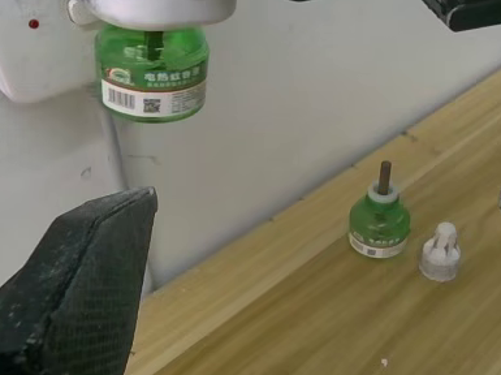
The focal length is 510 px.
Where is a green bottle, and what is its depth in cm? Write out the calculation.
Location: (151, 70)
Opposite edges: (98, 72), (206, 76)
Apparent span = sqrt((206 - 98)**2 + (76 - 72)**2) = 108 px
Real span ~ 4.0 cm
Depth = focal length * real span / apparent span = 510 * 4.0 / 108 = 18.9 cm
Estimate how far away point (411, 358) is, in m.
0.322
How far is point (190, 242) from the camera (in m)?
0.394
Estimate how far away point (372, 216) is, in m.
0.371
